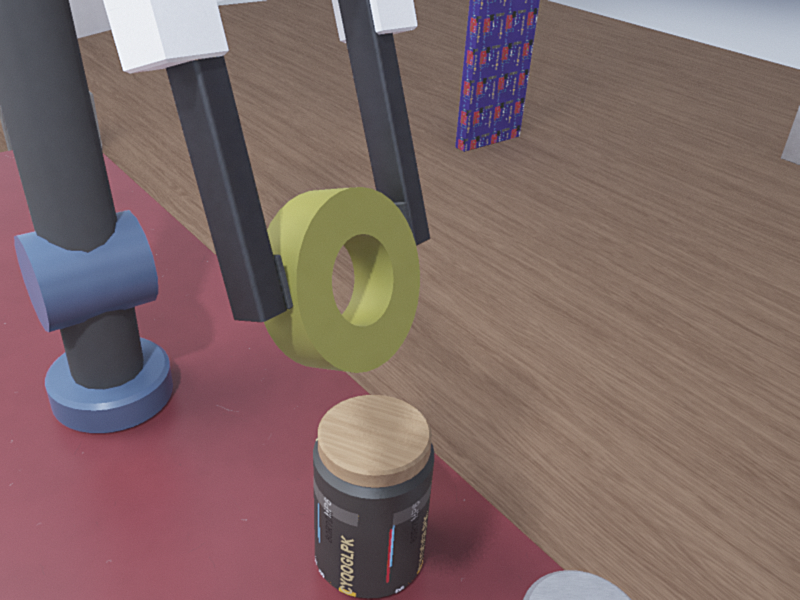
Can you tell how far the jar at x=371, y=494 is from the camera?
48.1 cm.
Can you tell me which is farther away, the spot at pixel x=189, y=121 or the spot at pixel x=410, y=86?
The spot at pixel x=410, y=86.
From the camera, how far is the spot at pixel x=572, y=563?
134.4 cm.
